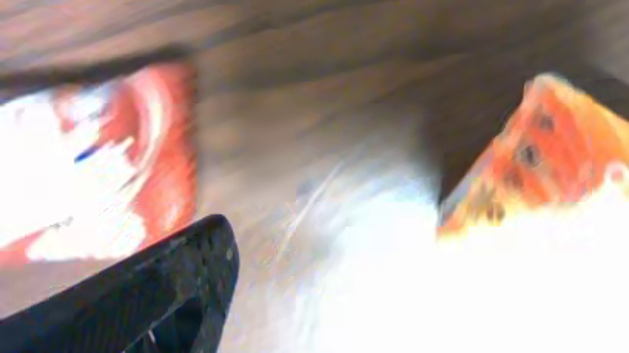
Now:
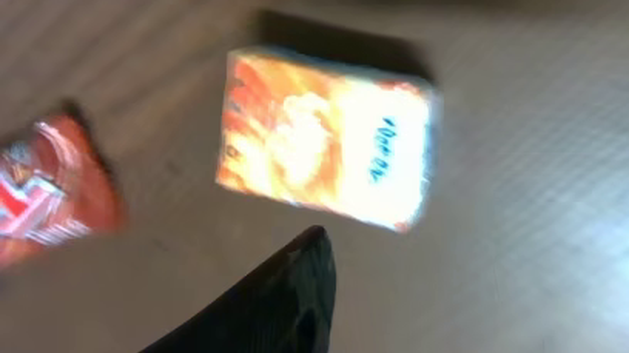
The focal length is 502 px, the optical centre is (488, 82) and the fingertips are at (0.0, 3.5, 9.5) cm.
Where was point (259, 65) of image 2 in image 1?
[575, 102]
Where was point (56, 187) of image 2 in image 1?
[130, 165]
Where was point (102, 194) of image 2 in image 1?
[183, 195]
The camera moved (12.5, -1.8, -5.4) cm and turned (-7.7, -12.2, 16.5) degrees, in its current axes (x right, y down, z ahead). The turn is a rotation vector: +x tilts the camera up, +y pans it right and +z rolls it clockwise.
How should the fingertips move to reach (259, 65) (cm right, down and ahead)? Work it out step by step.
Same point in image 1: (575, 102)
Lens distortion: small
Corrected for the turn = (575, 102) rotated by (7.7, 12.2, -16.5) degrees = (683, -9)
Disparity in x = 683 − 259 = 424 px
Pixels from centre = 683 − 488 = 195 px
Depth = (focal length × move right − pixels from centre × move ahead) ÷ disparity = (502 × 12.5 − 195 × (-5.4)) ÷ 424 = (6275 − (-1053)) ÷ 424 = 7328 ÷ 424 = 17.3 cm
Right of the camera = (x − centre x) × depth ÷ focal length = (259 − 488) × 17.3 ÷ 502 = -7.9 cm
Down from the camera = (y − centre y) × depth ÷ focal length = (65 − 82) × 17.3 ÷ 502 = -0.6 cm
Offset = (right, down, depth) − fingertips = (-7.9, -0.6, 17.3) − (0.0, 3.5, 9.5) = (-7.9, -4.1, 7.8) cm
Between the fingers? no
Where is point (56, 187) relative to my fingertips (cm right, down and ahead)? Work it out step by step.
Same point in image 1: (130, 165)
Lens distortion: small
Corrected for the turn = (130, 165) rotated by (7.7, 12.2, -16.5) degrees = (300, 163)
Disparity in x = 300 − 56 = 244 px
Pixels from centre = 300 − 488 = -188 px
Depth = (focal length × move right − pixels from centre × move ahead) ÷ disparity = (502 × 12.5 − (-188) × (-5.4)) ÷ 244 = (6275 − 1015.2) ÷ 244 = 5259.8 ÷ 244 = 21.6 cm
Right of the camera ≈ -18.9 cm
Down from the camera ≈ 4.6 cm
Offset = (right, down, depth) − fingertips = (-18.9, 4.6, 21.6) − (0.0, 3.5, 9.5) = (-18.9, 1.1, 12.1) cm
Between the fingers? no
